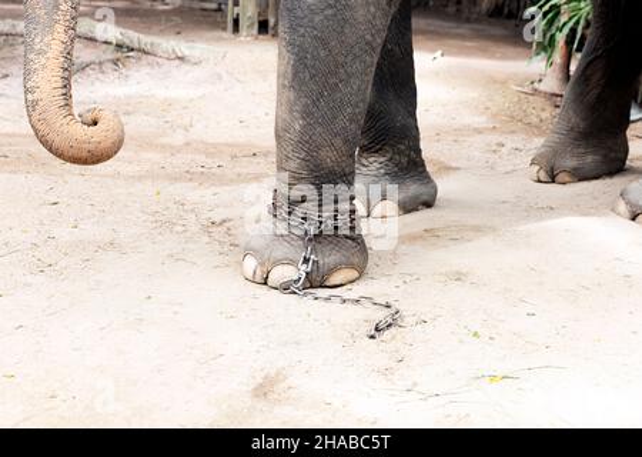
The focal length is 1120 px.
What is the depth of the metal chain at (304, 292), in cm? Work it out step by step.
Edge pixels: (299, 261), (401, 315)
Real size ≈ 28.6 cm
Size in the image = √((401 - 299)² + (315 - 261)²) = 115 px
Depth = focal length × real size / size in the image = 1120 × 28.6 / 115 = 278.5 cm
